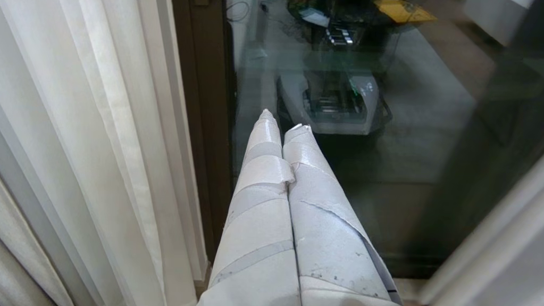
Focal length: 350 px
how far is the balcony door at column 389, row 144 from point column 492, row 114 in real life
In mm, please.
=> They're about 249 millimeters apart.
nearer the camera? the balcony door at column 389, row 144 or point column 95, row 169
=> I'd say point column 95, row 169.
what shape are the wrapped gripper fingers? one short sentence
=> They are long and taper towards the tips.
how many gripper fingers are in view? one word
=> Two
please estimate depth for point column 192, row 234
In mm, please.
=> Its depth is about 1003 millimeters.
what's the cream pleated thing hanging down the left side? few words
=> a curtain
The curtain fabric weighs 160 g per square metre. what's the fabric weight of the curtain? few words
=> 160 g per square metre
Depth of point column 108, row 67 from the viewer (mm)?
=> Approximately 520 millimeters.
